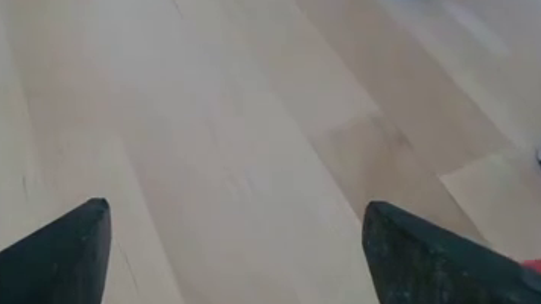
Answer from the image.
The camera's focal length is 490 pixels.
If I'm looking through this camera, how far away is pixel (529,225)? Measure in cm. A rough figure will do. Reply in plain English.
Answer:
From where the picture was taken, pixel (529,225) is about 25 cm away.
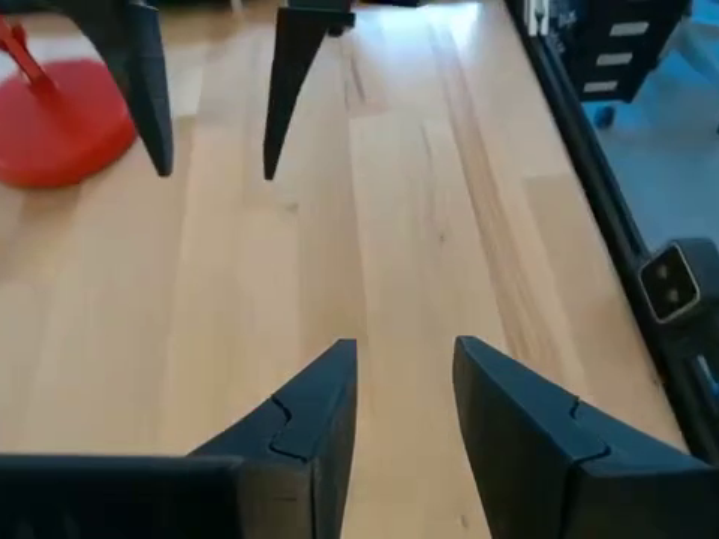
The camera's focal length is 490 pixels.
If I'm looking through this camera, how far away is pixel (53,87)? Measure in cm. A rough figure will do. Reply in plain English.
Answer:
From where the picture was taken, pixel (53,87) is about 44 cm away.
